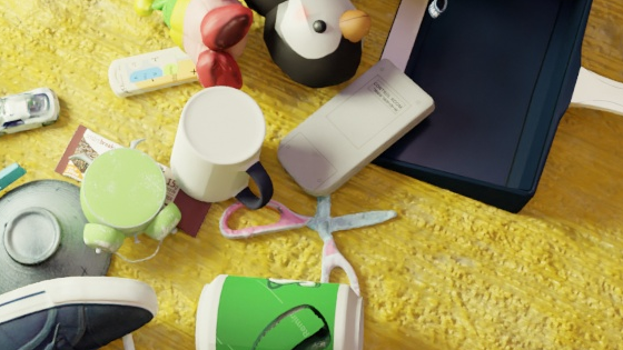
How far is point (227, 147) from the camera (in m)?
0.921
